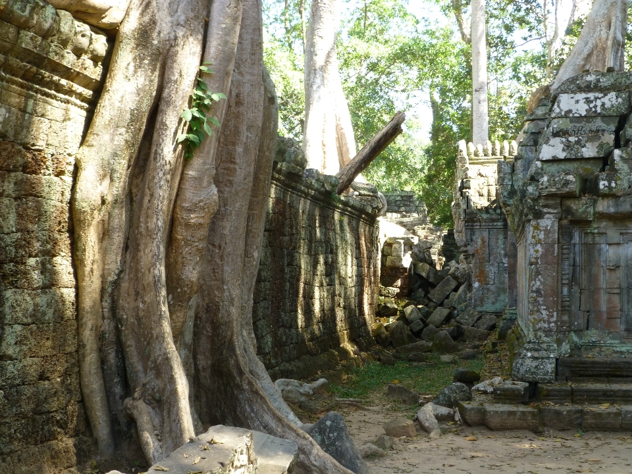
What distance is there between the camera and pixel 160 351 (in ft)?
11.6

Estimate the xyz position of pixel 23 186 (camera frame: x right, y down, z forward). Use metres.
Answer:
(-1.41, -0.24, 3.21)

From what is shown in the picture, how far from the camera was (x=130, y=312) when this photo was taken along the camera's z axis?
141 inches

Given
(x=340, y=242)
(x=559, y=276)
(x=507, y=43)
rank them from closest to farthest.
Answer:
(x=559, y=276), (x=340, y=242), (x=507, y=43)

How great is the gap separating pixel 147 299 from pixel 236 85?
5.13 feet

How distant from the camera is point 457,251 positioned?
16.4 meters

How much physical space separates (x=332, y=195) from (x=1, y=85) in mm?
6045

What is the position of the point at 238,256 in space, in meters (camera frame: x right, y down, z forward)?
(-0.51, 0.13, 4.38)

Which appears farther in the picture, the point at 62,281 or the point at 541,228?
the point at 541,228

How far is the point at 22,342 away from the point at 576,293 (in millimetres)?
4976

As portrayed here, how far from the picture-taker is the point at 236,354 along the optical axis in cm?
420

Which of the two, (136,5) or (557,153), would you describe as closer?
(136,5)

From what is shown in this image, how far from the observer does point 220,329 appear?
4254 mm

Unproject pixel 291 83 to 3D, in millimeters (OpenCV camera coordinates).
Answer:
(-703, -4499, 19500)

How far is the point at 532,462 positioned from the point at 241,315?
2290mm

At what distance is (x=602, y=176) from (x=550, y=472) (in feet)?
9.71

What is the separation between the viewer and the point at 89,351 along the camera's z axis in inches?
135

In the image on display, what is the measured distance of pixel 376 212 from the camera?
11.3 m

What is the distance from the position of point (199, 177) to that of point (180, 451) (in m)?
1.57

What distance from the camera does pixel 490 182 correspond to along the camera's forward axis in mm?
16688

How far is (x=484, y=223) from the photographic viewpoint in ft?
44.2

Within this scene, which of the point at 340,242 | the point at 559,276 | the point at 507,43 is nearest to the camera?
the point at 559,276
